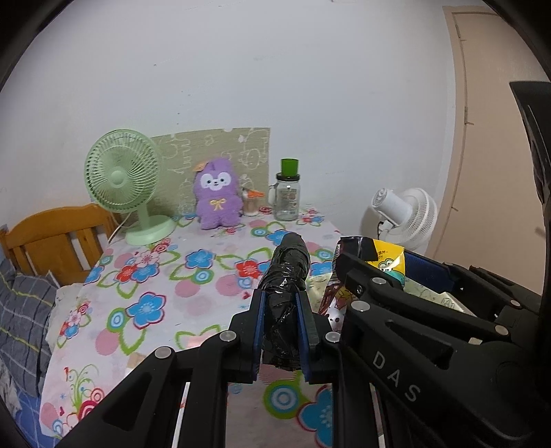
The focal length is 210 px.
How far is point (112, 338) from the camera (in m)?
0.25
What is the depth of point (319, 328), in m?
0.09
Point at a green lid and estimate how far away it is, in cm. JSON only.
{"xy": [289, 165], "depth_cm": 58.4}
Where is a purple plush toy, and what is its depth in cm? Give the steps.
Location: (215, 187)
Endpoints: (195, 195), (237, 191)
Span in the image = sqrt((237 - 195)^2 + (195 - 191)^2) = 42 px
True span: about 12.6 cm
Depth = focal length * true span / span in the image = 210 * 12.6 / 42 = 63.0 cm
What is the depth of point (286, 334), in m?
0.10
